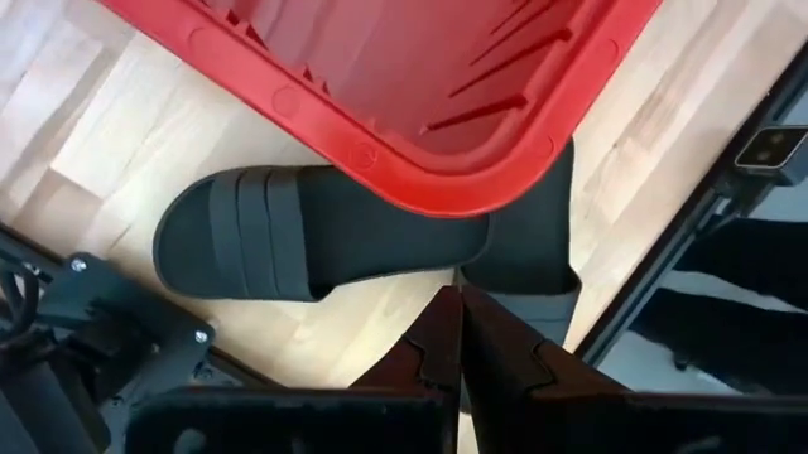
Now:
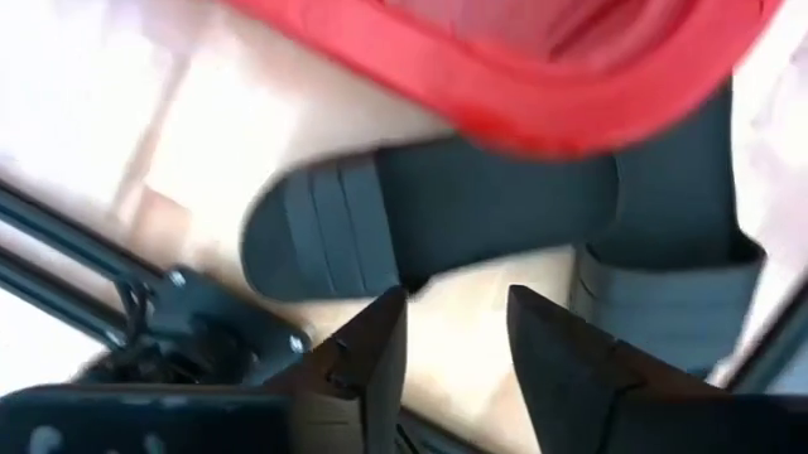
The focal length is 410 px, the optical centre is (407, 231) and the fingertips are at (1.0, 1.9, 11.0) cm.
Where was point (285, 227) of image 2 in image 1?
[206, 227]
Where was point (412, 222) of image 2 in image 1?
[323, 237]
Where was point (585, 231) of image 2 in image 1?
[460, 259]
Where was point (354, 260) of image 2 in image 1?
[270, 265]
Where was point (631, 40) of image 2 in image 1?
[485, 152]
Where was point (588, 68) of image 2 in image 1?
[460, 164]
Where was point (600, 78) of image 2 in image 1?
[465, 172]
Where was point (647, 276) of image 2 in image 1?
[505, 297]
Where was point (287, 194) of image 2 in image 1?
[211, 196]
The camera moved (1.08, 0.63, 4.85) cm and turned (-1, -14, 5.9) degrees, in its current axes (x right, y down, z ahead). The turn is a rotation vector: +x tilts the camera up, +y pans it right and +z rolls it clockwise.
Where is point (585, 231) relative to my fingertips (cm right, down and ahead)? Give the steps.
In image 1: (460, 259)
Lens distortion: small, but the shift is too small to rely on once the turn is undone
Depth by eye ≈ 24.8 cm
Right of the camera = (x - centre x) · depth / focal length = (585 - 407) · 24.8 / 410 = 10.8 cm
Down from the camera = (y - centre y) · depth / focal length = (231 - 231) · 24.8 / 410 = 0.0 cm
From the fingertips = (right, down, depth) - fingertips = (10.8, 0.0, 24.8) - (1.0, 1.9, 11.0) = (9.8, -1.9, 13.8) cm
Between the fingers? no
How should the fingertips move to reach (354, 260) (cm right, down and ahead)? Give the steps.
In image 1: (270, 265)
Lens distortion: small
With the camera's turn undone = (270, 265) rotated by (1, 14, -5.9) degrees = (378, 265)
Shift in x = 378 - 354 = 24 px
Pixels from centre = 378 - 407 = -29 px
Depth = (focal length · move right - pixels from centre · move ahead) / shift = (410 · 1.08 - (-29) · 4.85) / 24 = (442.8 - (-140.65)) / 24 = 583.45 / 24 = 24.3 cm
Right of the camera = (x - centre x) · depth / focal length = (354 - 407) · 24.3 / 410 = -3.1 cm
Down from the camera = (y - centre y) · depth / focal length = (260 - 231) · 24.3 / 410 = 1.7 cm
From the fingertips = (right, down, depth) - fingertips = (-3.1, 1.7, 24.3) - (1.0, 1.9, 11.0) = (-4.1, -0.2, 13.3) cm
Between the fingers? no
